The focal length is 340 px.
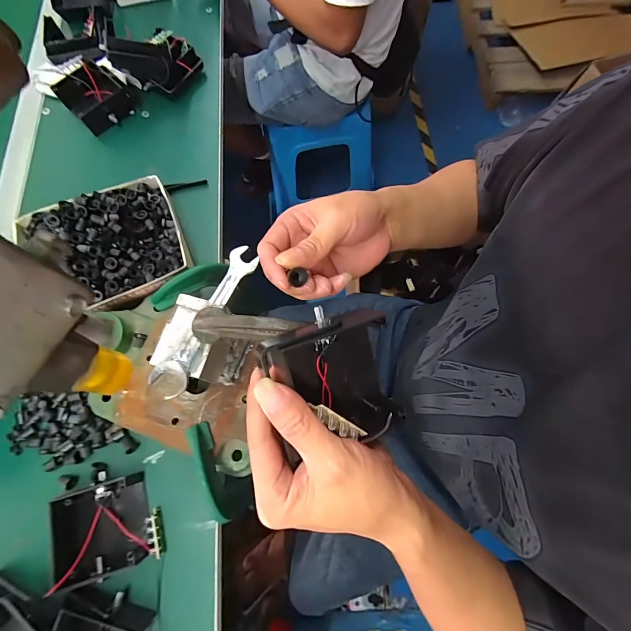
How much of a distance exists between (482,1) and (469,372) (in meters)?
2.017

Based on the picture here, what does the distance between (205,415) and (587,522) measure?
337mm

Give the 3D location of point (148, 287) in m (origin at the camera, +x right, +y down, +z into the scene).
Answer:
(-0.214, -0.037, 0.431)

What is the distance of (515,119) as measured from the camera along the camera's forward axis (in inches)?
56.77

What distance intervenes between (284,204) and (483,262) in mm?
960

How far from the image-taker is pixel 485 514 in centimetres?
30.5

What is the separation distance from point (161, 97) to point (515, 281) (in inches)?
24.56

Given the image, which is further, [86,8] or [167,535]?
[86,8]

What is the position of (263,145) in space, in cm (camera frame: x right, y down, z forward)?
(-15.6, -51.0, 99.2)

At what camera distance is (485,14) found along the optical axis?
148.9cm

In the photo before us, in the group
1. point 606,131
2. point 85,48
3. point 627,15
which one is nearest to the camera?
point 606,131

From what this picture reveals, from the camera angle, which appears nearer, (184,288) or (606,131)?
(606,131)

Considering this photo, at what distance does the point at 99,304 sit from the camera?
42.0cm

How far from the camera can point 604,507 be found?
0.653 ft

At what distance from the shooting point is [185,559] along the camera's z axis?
15.21 inches

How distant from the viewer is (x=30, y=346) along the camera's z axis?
0.151 m

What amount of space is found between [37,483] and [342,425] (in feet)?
1.301

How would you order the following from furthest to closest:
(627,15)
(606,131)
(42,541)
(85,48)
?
(627,15) > (85,48) > (42,541) > (606,131)

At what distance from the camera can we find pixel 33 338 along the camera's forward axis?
5.91 inches

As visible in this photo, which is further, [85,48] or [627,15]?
[627,15]

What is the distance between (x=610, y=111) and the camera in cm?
21.6

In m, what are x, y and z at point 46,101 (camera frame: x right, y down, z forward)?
(-0.462, -0.369, 0.566)

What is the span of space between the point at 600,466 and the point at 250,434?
0.206 metres
